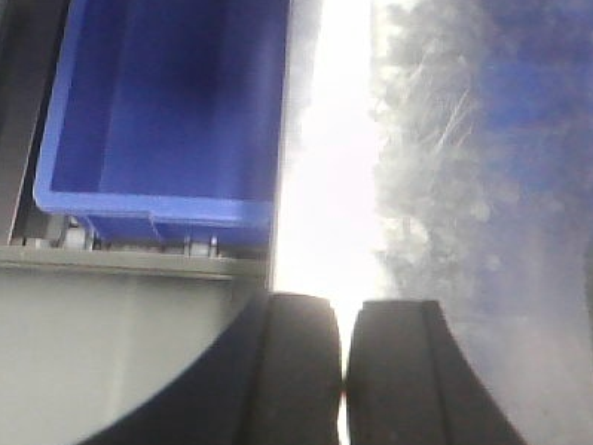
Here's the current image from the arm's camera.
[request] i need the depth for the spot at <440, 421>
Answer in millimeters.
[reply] 86 millimeters
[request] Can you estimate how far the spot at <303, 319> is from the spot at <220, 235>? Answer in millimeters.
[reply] 799 millimeters
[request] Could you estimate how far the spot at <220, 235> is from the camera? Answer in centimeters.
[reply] 90.5 centimeters
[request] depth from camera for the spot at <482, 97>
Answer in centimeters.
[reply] 34.5 centimeters
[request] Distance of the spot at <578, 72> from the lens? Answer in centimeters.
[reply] 35.6 centimeters
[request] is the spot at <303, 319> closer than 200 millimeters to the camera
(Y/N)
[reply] Y
